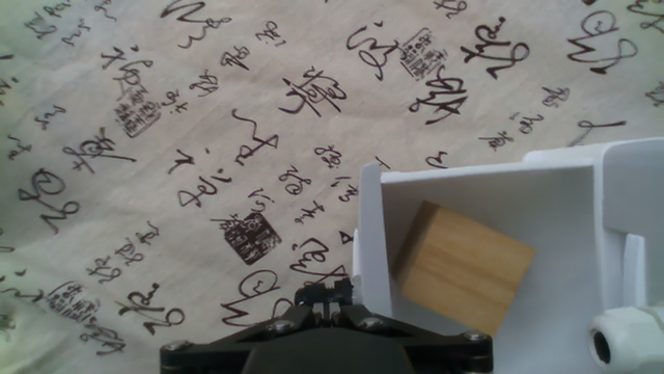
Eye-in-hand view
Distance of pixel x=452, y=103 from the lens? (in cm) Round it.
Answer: Close to 33 centimeters.
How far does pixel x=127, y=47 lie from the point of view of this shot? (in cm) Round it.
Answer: Maybe 33 centimeters.
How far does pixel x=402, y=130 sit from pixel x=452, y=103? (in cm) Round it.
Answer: It comes to 4 centimeters.
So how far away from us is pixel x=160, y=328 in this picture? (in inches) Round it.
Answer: 13 inches, roughly.
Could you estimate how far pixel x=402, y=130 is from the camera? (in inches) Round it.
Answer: That's 13 inches.
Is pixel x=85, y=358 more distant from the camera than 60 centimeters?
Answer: no
